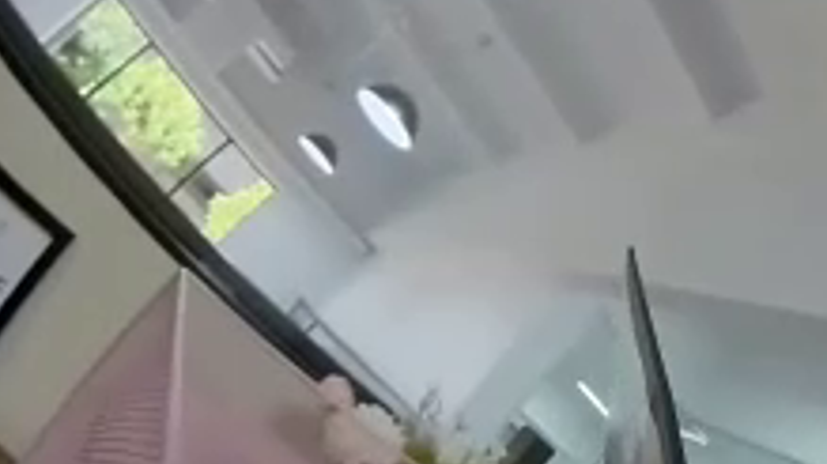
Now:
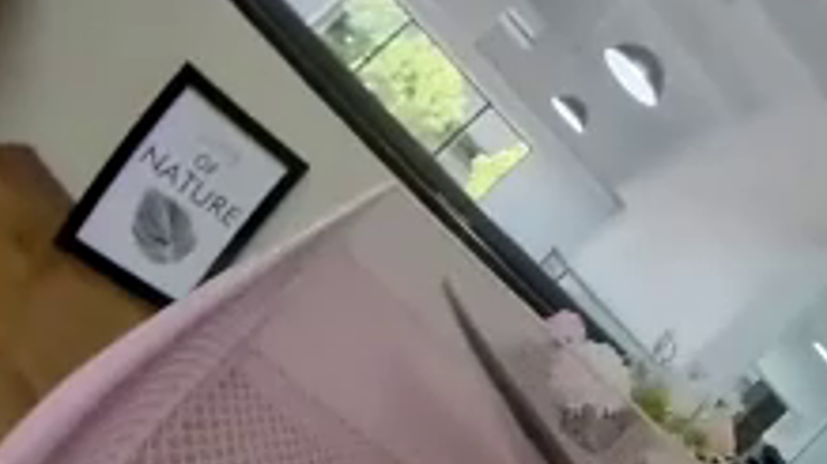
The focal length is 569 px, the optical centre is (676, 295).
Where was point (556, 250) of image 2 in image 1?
[303, 300]
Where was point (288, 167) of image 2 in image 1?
[54, 237]
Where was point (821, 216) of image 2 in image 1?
[575, 261]
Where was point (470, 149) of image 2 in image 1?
[207, 187]
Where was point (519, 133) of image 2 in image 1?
[262, 172]
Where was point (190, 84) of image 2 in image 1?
out of view
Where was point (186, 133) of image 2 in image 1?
out of view
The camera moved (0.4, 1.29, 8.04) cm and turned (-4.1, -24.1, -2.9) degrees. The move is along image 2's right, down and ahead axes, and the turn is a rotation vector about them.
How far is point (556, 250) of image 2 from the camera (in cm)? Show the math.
In image 1: (303, 300)
Lens distortion: too large to triangulate
Estimated depth: about 631.3 cm
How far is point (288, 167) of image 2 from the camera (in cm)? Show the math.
In image 1: (54, 237)
Lens distortion: too large to triangulate
Estimated depth: about 48.4 cm
